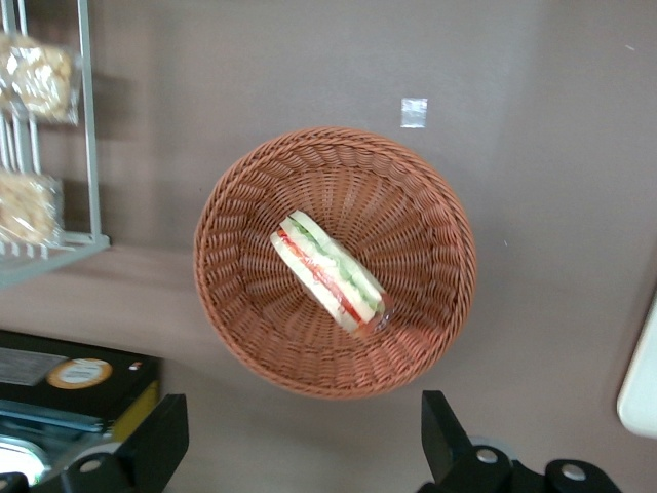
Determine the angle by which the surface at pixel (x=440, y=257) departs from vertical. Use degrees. 28
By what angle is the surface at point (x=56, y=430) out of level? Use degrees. 1
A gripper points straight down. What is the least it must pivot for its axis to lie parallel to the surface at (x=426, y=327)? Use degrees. 31
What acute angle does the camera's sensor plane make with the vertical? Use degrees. 76
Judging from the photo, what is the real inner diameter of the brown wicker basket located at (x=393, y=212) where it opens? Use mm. 273
